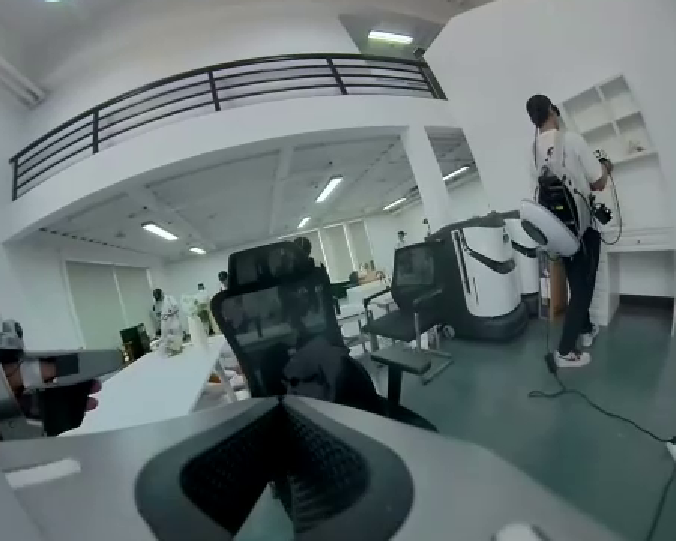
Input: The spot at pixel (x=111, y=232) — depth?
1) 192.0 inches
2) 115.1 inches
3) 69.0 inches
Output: 2
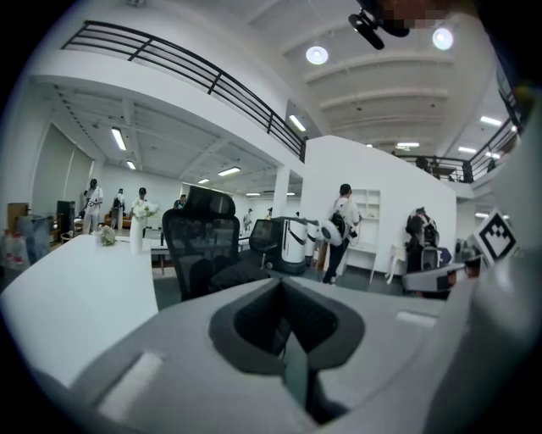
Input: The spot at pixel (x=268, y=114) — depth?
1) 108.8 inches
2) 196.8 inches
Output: 1
